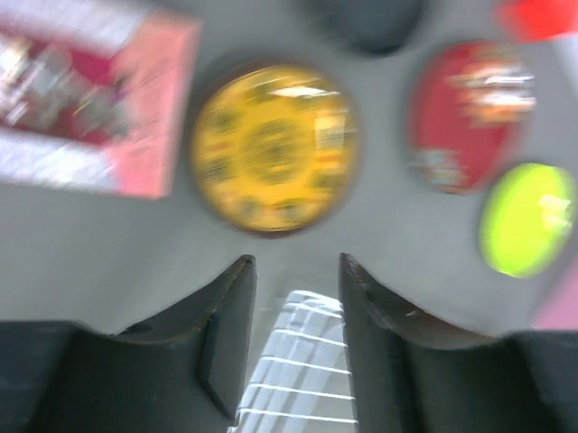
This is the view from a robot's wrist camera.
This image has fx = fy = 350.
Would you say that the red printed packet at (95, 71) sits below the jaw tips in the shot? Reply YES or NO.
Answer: NO.
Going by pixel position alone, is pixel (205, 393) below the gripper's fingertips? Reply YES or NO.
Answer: YES.
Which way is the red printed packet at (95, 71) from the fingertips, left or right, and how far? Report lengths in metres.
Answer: Just about 0.143 metres to the left.
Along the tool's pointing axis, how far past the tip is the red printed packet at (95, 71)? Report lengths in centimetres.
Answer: About 15.5 centimetres.
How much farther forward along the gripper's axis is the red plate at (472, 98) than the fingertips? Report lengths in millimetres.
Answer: About 286 millimetres.
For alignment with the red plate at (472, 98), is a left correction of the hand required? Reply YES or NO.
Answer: NO
